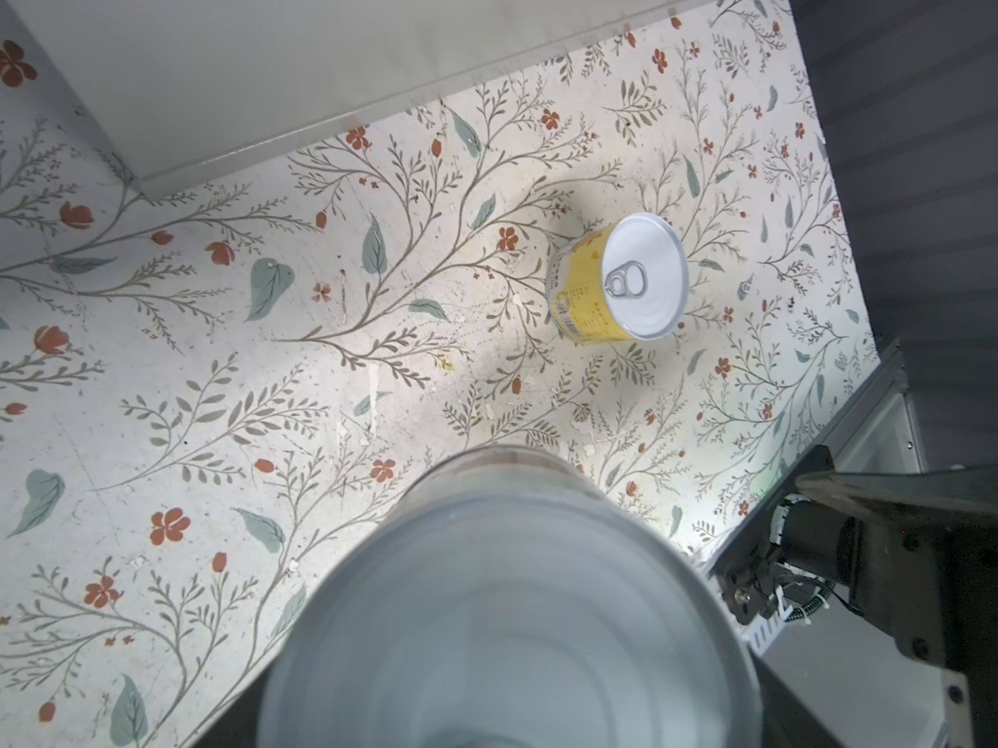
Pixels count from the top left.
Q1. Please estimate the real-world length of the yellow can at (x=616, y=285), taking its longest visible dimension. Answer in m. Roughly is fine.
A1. 0.09 metres

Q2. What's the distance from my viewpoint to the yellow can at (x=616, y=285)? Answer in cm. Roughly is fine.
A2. 27 centimetres

